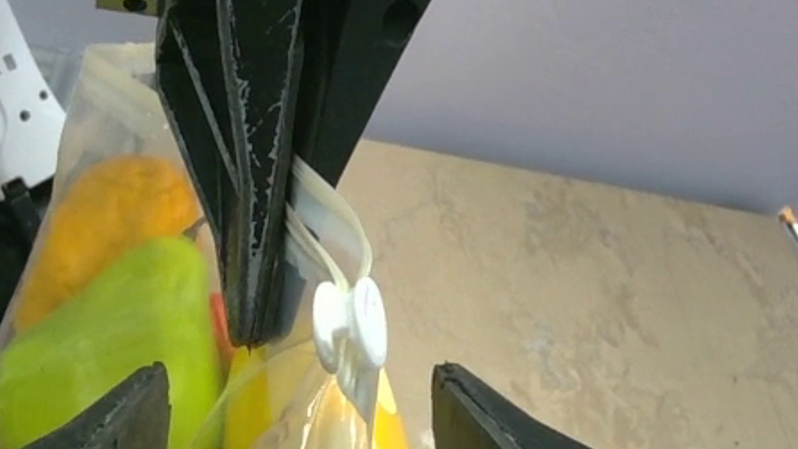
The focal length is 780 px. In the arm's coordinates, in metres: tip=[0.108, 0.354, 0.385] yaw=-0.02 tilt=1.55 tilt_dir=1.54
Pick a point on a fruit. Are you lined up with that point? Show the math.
Fruit: at (136, 322)
Where the gripper would land, going straight down: (301, 367)
Error right in the picture ≈ -0.032 m
Error up in the picture ≈ 0.057 m
Picture right, in the arm's axes = (cos(yaw), sin(yaw)) = (cos(-0.02), sin(-0.02)) = (1.000, -0.020)
Picture up, in the arm's axes = (-sin(yaw), cos(yaw)) = (0.020, 1.000)
Move = error right × picture right + error up × picture up = -0.032 × (1.000, -0.020) + 0.057 × (0.020, 1.000) = (-0.031, 0.058) m
Goal = tip + move = (0.108, 0.354) + (-0.031, 0.058) = (0.077, 0.412) m
Distance to move = √((-0.031)² + 0.058²) = 0.066 m
Lined up (within 0.02 m)? 0.066 ≥ 0.02, so no
